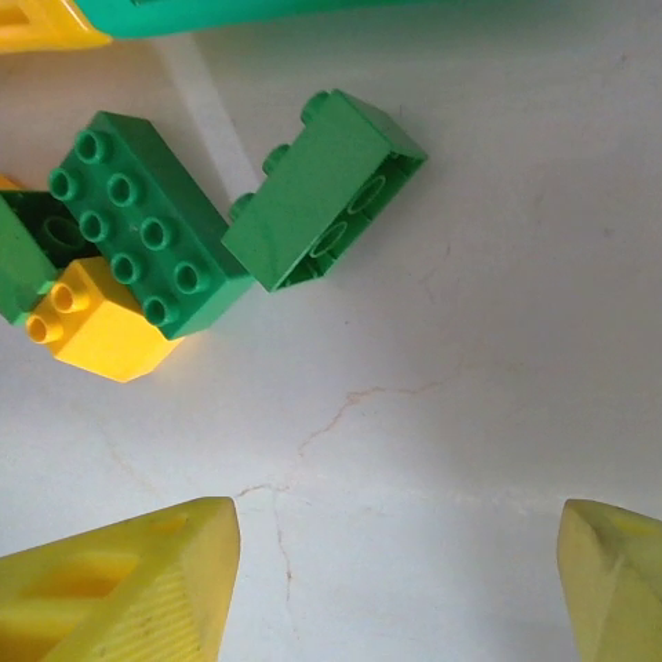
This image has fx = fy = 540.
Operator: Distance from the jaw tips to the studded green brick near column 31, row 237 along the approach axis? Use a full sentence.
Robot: In the gripper's forward direction, the gap from the tips to the studded green brick near column 31, row 237 measures 8.4 cm.
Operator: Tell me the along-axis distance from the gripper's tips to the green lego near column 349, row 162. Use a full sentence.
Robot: Projected onto the approach axis, the distance from the fingertips to the green lego near column 349, row 162 comes to 5.8 cm.
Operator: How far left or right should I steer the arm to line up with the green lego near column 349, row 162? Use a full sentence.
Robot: Relative to the jaws, the side-to-side position of the green lego near column 349, row 162 is 1.2 cm to the left.
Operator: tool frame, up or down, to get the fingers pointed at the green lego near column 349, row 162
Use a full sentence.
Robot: In the gripper's own frame, pointing straight at the green lego near column 349, row 162 requires the gripper to move up.
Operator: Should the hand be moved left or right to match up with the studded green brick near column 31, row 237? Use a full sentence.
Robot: From the hand's current position, the studded green brick near column 31, row 237 is to the left.
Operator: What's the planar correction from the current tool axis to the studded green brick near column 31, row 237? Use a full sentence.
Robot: Aligning the claw with the studded green brick near column 31, row 237 in the gripper frame takes 10.9 cm to the left and 2.6 cm up.
